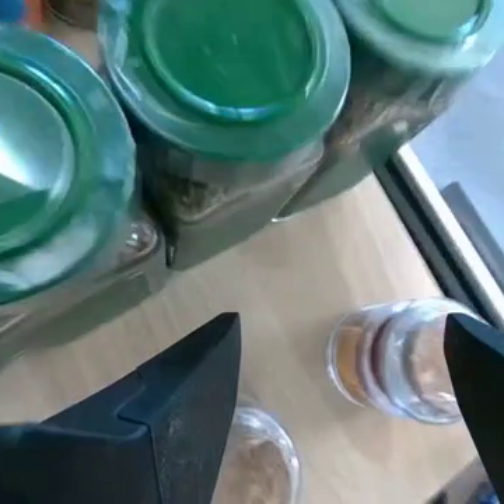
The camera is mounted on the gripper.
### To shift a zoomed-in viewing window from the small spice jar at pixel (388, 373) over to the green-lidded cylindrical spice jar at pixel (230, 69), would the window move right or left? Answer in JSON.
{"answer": "left"}

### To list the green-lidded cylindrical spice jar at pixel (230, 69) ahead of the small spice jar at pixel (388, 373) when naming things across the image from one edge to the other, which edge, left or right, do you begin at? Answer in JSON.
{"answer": "left"}

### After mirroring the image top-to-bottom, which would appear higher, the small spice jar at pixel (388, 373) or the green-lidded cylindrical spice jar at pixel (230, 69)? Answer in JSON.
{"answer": "the small spice jar"}

